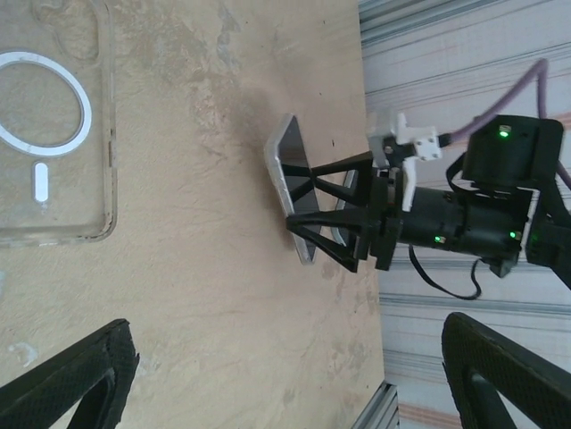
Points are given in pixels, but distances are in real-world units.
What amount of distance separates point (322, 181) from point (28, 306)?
280mm

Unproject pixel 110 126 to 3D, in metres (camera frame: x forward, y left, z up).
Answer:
(0.222, 0.110, 0.055)

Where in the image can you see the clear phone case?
(53, 134)

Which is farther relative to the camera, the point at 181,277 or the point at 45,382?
the point at 181,277

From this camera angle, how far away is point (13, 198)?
17.6 centimetres

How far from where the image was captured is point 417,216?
31.1 cm

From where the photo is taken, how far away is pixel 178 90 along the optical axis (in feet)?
0.89

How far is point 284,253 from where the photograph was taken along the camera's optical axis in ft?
1.26

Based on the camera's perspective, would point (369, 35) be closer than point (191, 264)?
No

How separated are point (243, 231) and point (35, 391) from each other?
0.26 metres

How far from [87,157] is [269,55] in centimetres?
24.5

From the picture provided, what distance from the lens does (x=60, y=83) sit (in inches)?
7.79

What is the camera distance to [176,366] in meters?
0.25

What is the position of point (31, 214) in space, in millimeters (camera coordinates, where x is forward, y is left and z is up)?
(182, 133, -1)

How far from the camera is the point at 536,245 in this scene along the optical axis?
28.1 cm

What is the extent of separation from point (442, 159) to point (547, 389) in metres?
0.64

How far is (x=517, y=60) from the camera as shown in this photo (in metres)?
0.57

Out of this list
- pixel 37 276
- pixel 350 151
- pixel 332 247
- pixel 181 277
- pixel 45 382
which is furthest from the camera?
pixel 350 151
